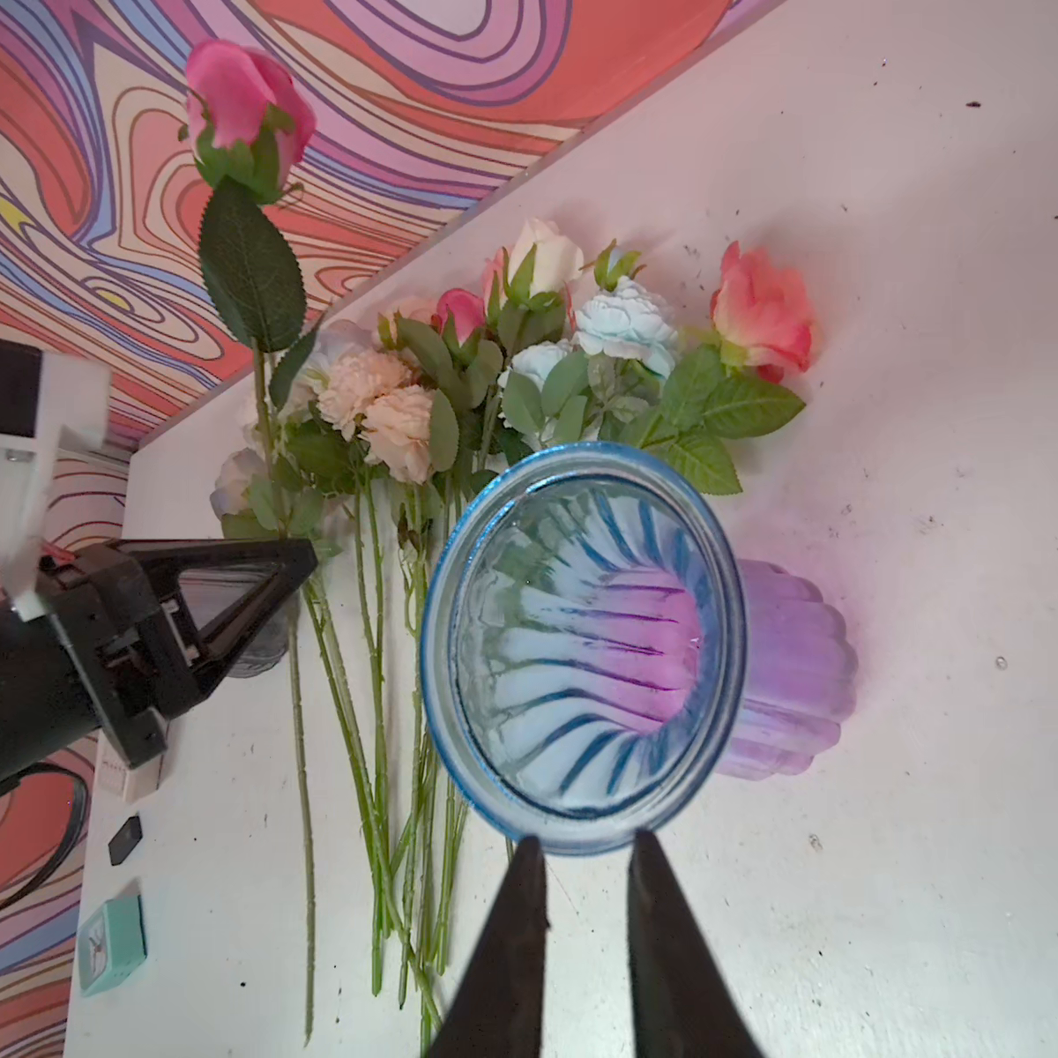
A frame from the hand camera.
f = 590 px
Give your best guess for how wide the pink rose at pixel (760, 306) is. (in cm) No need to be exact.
Approximately 6 centimeters
